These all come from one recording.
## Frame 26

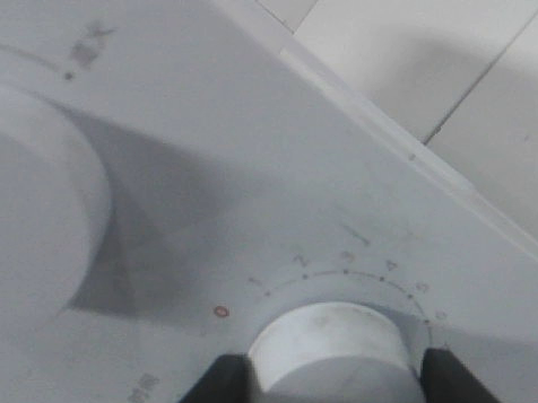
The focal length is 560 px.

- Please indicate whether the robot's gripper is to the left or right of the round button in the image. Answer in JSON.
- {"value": "right"}
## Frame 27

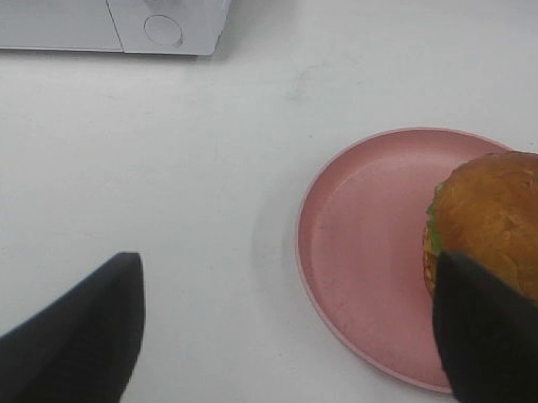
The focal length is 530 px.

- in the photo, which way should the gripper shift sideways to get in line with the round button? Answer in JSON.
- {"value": "left"}
